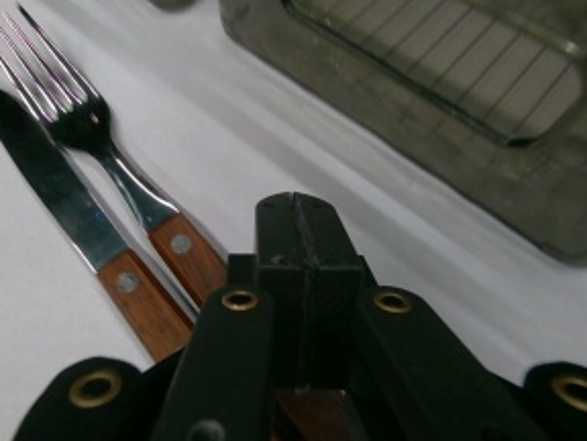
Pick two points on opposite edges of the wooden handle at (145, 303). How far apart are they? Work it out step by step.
Actual size ≈ 1.3 cm
Endpoints: (126, 318), (164, 290)
Apparent size = √((164 - 126)² + (318 - 290)²) = 47 px
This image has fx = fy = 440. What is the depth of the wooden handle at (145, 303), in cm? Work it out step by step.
Distance from the camera = focal length · actual size / apparent size = 440 · 1.3 / 47 = 12.2 cm
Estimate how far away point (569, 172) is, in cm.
10.4
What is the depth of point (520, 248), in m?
0.131
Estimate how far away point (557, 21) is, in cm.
8.2
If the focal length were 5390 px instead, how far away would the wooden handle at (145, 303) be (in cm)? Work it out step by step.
Distance from the camera = focal length · actual size / apparent size = 5390 · 1.3 / 47 = 149.1 cm
